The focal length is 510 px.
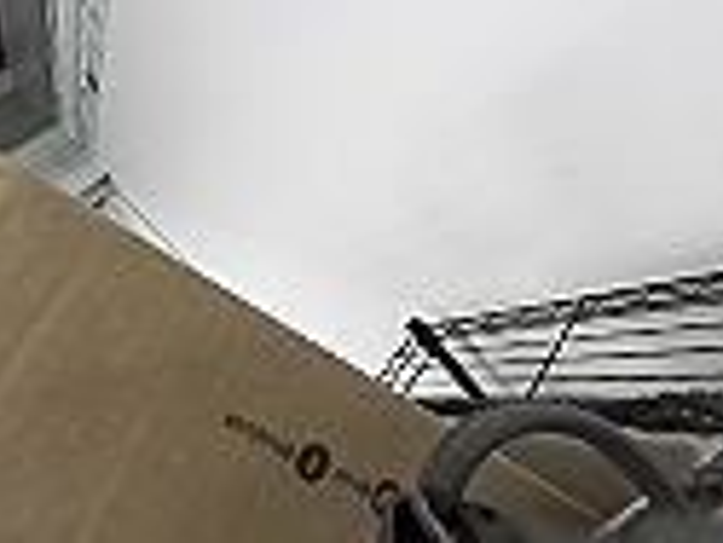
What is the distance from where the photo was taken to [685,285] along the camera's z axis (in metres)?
0.522

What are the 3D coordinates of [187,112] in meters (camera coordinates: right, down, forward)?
(-0.327, -0.300, 0.949)

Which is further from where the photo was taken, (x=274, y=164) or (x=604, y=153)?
(x=274, y=164)

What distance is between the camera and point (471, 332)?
0.838m

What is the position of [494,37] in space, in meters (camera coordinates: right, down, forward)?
(0.125, -0.220, 0.477)

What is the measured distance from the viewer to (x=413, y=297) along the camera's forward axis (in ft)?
2.917

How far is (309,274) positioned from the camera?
1086 millimetres

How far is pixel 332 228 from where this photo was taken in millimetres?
901

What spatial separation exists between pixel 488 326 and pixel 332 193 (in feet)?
1.075

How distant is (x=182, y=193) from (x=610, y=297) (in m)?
0.979

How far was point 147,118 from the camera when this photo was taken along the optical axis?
106.3 cm

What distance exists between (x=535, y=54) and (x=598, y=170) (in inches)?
5.12

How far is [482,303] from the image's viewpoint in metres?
0.779

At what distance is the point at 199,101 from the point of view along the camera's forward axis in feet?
2.935

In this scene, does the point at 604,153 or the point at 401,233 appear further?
the point at 401,233

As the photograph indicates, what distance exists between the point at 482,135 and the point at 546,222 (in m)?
0.126

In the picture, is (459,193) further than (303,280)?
No

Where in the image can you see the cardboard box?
(95, 372)
